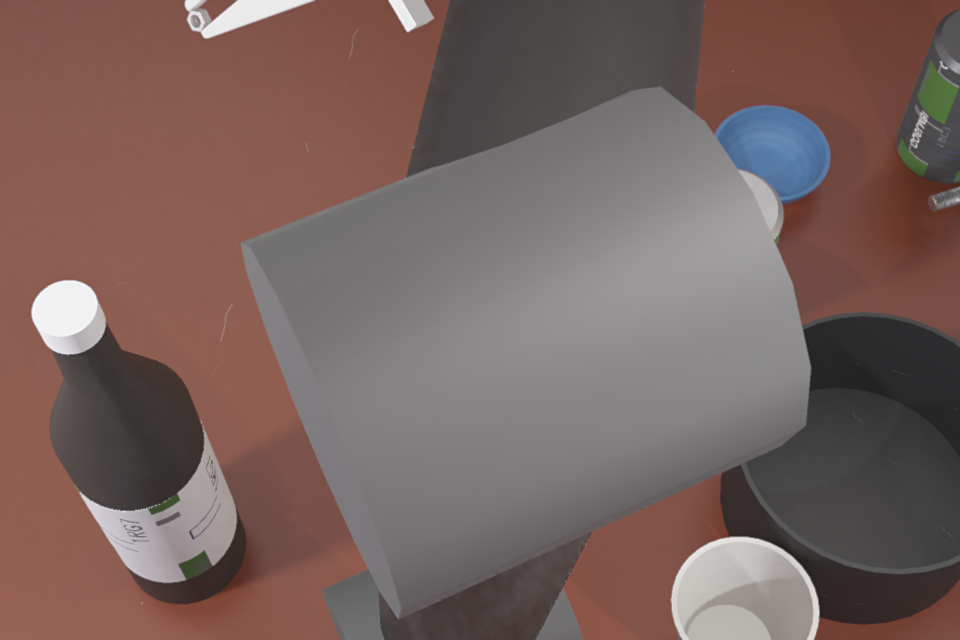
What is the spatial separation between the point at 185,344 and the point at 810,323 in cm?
42.0

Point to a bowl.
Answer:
(777, 149)

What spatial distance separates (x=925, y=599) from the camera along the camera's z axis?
89.8cm

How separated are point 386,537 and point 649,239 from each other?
81mm

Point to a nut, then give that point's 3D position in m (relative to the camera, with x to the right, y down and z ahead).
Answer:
(203, 19), at (-0.132, -0.144, 0.717)

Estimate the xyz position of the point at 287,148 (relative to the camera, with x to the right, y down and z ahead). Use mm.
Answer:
(-143, -127, 1113)

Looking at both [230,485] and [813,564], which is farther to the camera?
[230,485]

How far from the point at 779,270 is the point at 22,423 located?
78.6cm

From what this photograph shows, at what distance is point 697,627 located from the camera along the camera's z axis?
0.920m

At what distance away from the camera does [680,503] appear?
0.965 m

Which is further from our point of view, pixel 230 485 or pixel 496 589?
pixel 230 485

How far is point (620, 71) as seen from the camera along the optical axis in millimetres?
360

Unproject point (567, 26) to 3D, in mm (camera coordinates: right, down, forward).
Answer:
(21, -71, 364)

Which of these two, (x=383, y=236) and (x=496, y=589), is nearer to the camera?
(x=383, y=236)

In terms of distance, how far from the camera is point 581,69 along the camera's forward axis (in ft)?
1.163

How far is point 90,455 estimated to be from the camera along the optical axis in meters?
0.767

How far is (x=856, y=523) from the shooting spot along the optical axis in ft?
3.123

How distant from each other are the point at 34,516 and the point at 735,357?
2.455 feet

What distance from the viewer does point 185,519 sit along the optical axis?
841 mm
